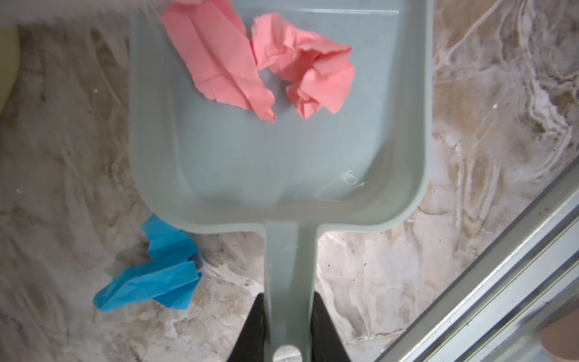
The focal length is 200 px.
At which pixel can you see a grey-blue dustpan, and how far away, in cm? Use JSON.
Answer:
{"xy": [282, 163], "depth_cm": 10.6}

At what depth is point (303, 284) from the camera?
81 millimetres

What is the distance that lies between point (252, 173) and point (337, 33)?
0.259ft

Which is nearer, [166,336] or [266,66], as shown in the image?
[266,66]

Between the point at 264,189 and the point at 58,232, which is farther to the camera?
the point at 58,232

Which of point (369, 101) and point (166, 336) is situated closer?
point (369, 101)

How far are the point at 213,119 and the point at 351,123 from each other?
7.1 cm

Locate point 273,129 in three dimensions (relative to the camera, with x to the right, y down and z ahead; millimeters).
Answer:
(-7, -30, 106)

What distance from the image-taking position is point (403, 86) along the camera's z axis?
10.3cm

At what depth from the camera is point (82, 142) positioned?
11.4 centimetres

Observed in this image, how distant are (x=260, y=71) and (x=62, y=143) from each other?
117mm

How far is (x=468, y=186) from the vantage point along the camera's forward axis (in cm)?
12.8

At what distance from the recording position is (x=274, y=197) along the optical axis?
4.15 inches

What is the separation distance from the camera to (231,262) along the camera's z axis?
0.137 metres

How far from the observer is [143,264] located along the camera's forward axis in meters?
0.135

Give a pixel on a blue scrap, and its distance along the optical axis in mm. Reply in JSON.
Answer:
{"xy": [157, 275], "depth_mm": 119}

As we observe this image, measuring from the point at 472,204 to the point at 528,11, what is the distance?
0.098 metres

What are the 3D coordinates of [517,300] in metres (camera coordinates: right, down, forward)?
(0.177, 0.077, 0.154)

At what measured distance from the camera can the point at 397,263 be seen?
0.141m
